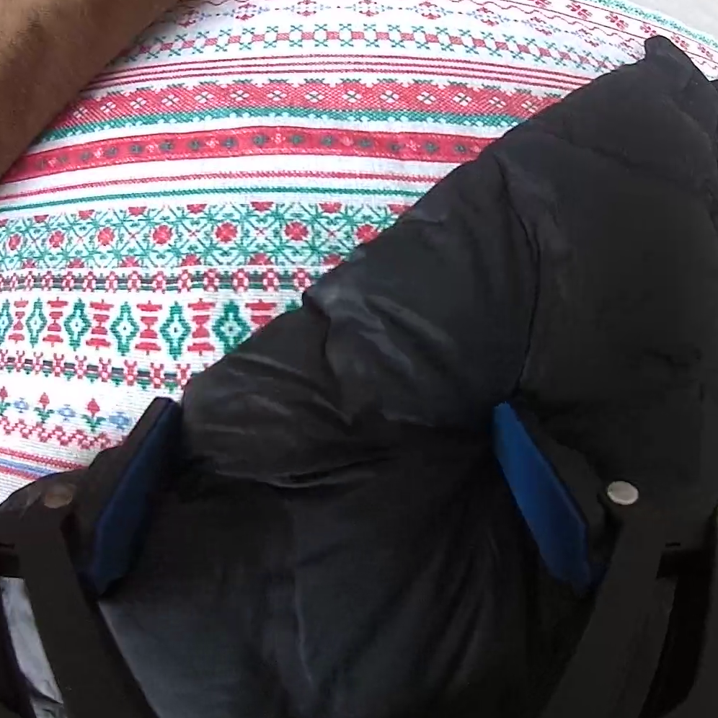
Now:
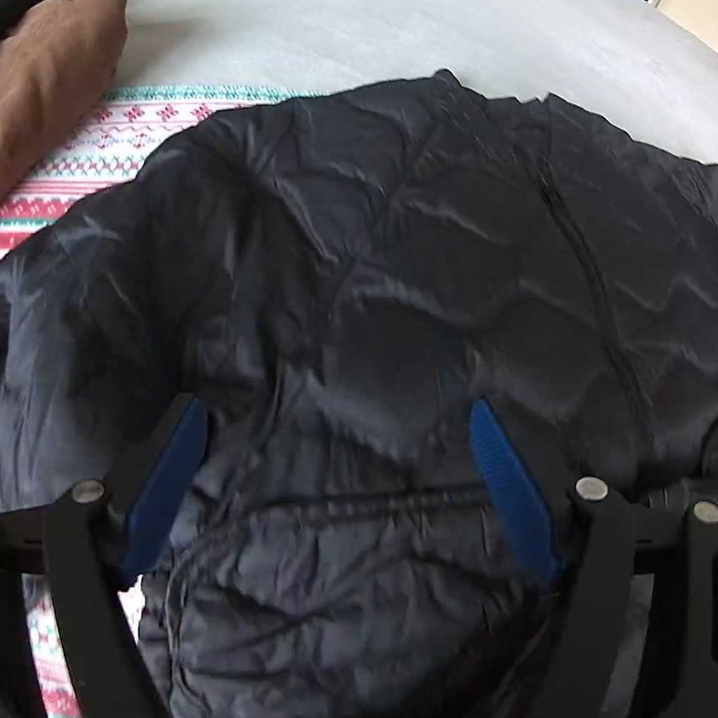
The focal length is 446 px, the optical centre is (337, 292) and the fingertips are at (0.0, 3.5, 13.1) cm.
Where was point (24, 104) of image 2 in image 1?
out of view
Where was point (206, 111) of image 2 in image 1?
out of view
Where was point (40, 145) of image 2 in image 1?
[143, 11]
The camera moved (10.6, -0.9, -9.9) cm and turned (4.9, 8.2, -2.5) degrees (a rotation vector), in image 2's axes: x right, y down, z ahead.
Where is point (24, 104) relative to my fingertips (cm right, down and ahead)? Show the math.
In image 1: out of view, so can't triangulate
Estimated depth ≈ 21.5 cm
Right of the camera ≈ -20.2 cm
Down from the camera ≈ -12.1 cm
Offset = (right, down, depth) - fingertips = (-20.2, -12.1, 21.5) - (0.0, 3.5, 13.1) = (-20.2, -15.6, 8.4) cm
Would closing now pinch that exact spot? no
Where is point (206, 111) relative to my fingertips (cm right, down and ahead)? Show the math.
In image 1: out of view, so can't triangulate
Estimated depth ≈ 29.5 cm
Right of the camera ≈ -9.5 cm
Down from the camera ≈ -13.1 cm
Offset = (right, down, depth) - fingertips = (-9.5, -13.1, 29.5) - (0.0, 3.5, 13.1) = (-9.5, -16.6, 16.4) cm
Would closing now pinch that exact spot? no
